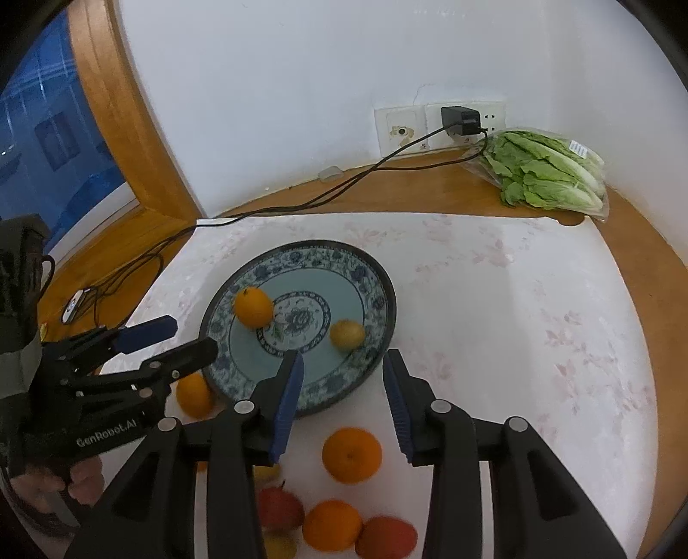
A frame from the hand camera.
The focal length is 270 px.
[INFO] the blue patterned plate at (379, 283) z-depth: 217mm.
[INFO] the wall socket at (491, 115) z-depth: 360mm.
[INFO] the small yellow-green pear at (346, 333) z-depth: 182mm.
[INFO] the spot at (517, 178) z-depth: 277mm.
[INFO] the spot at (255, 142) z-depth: 352mm.
